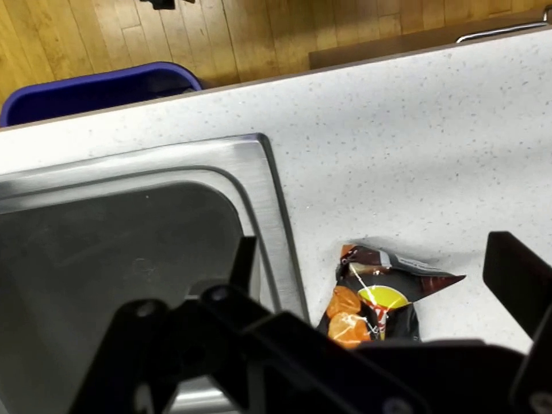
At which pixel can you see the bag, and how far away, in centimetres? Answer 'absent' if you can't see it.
(372, 288), 36.7 cm

